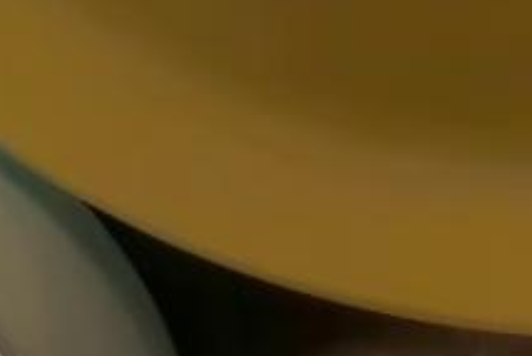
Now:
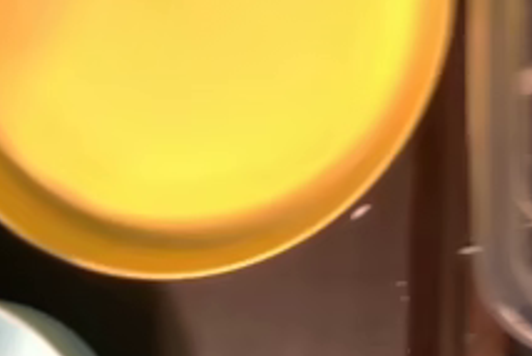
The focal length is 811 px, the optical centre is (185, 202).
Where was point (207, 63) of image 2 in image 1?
out of view
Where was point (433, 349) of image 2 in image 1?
out of view
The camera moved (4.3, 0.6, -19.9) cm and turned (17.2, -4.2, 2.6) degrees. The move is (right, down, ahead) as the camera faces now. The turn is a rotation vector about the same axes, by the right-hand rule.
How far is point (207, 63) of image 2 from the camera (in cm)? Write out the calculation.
Match in image 1: out of view, so can't triangulate
Depth ~ 27.5 cm
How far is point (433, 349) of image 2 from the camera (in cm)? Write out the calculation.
Match in image 1: out of view, so can't triangulate
Depth ~ 26.3 cm
